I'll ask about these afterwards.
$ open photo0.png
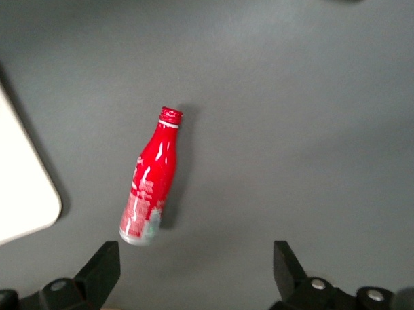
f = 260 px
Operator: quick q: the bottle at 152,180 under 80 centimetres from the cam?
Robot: yes
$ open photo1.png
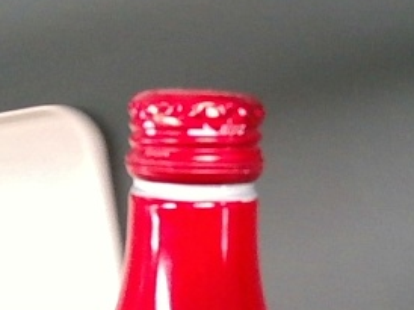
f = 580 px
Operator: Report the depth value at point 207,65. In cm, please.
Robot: Close to 40.8 centimetres.
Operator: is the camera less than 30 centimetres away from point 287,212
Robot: no
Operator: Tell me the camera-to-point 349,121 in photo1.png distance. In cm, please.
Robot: It's about 39.8 centimetres away.
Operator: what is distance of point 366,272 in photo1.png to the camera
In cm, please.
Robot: Maybe 38.9 centimetres.
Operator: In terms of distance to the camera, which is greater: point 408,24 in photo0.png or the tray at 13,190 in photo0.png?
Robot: The tray at 13,190 in photo0.png is further.
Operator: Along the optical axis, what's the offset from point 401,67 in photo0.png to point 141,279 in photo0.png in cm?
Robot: Approximately 7.2 centimetres.
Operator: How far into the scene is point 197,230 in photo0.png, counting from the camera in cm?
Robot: It's 38.3 centimetres away.
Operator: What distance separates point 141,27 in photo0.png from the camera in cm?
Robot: I'd say 33.8 centimetres.
